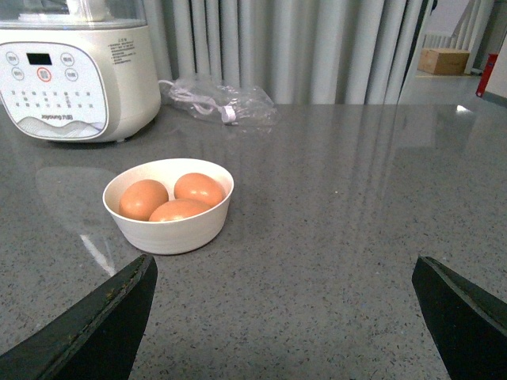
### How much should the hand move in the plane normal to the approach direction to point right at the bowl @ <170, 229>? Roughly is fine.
7cm left / 8cm down

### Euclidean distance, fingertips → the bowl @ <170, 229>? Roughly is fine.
16cm

